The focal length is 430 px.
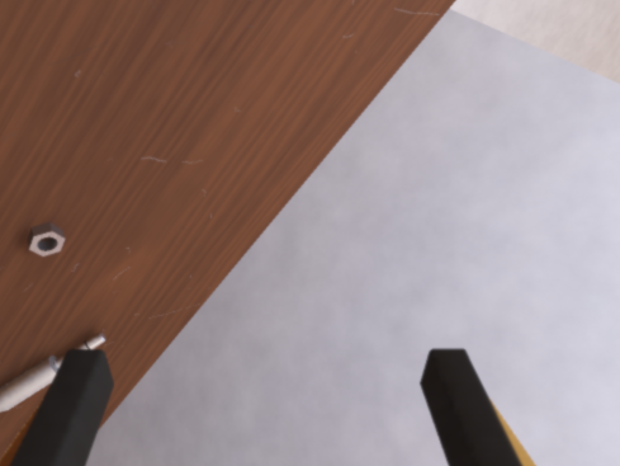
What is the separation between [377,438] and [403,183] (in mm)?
308

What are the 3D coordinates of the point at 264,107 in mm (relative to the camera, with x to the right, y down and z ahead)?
(-23, -62, 210)

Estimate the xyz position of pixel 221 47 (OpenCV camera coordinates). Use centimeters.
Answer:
(-3.7, -7.8, 17.7)

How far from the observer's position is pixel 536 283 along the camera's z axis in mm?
457

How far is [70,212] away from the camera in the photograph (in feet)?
0.612

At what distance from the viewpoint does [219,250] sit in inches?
10.30

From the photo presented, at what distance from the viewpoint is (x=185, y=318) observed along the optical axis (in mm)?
287

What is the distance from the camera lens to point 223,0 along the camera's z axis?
165 millimetres

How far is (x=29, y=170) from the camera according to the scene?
16.4cm

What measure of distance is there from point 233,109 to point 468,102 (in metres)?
0.423

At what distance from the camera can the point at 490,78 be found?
0.534 meters

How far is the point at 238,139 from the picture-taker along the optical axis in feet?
0.701

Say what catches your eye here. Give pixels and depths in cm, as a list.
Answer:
- plug (33, 380): 22.9 cm
- nut (46, 245): 18.7 cm
